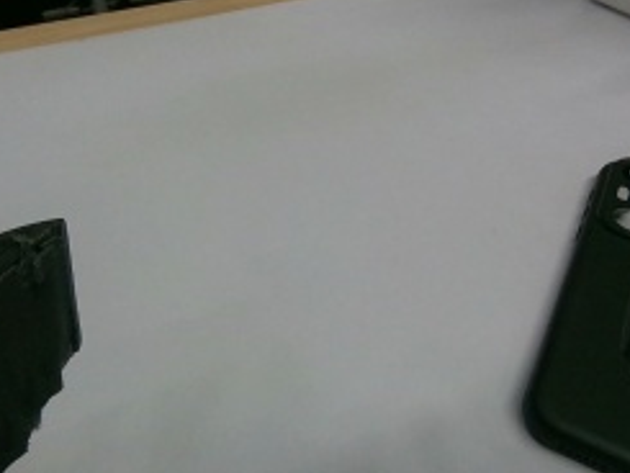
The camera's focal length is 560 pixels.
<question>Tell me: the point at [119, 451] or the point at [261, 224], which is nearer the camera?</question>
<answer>I'd say the point at [119, 451].</answer>
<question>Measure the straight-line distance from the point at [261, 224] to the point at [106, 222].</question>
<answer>I'd say 2.7 inches.</answer>
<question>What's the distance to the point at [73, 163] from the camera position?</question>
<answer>It's about 10.9 inches away.</answer>
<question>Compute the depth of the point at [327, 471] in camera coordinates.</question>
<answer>It's roughly 6.6 inches from the lens.</answer>
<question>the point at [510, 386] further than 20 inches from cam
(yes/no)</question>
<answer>No.</answer>
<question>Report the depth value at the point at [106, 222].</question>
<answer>It's roughly 9.7 inches from the lens.</answer>
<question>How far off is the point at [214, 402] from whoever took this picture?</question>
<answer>Roughly 7.2 inches.</answer>
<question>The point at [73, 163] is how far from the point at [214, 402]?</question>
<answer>Just about 6.3 inches.</answer>
